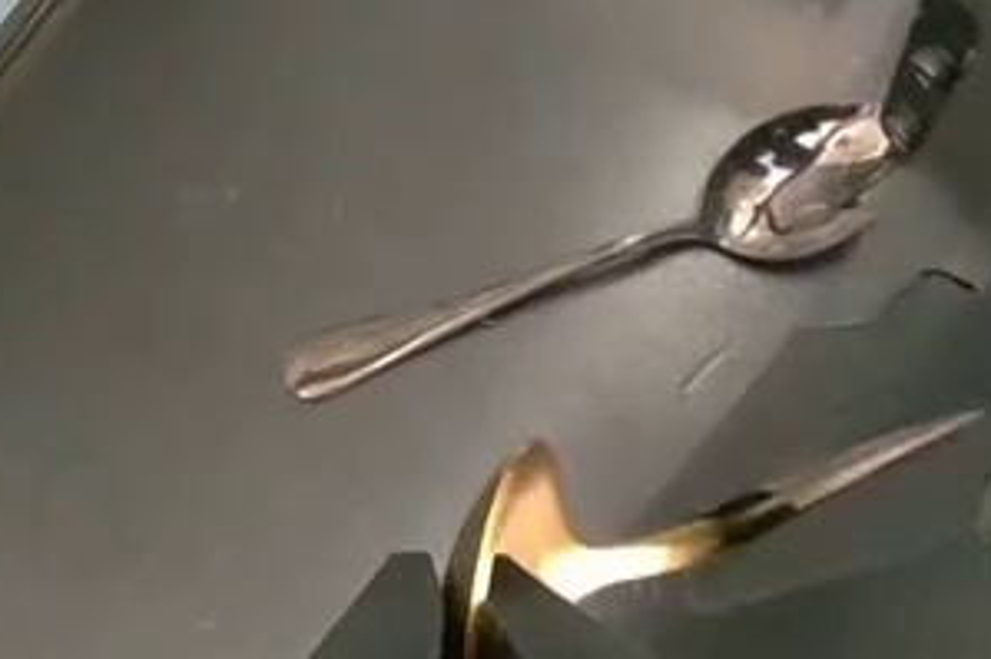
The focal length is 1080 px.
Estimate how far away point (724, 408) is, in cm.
27.5
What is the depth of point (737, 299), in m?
0.284
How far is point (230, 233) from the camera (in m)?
0.307
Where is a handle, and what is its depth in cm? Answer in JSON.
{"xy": [362, 349], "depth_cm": 29.0}
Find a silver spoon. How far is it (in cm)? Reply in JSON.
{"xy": [783, 213], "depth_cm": 27.7}
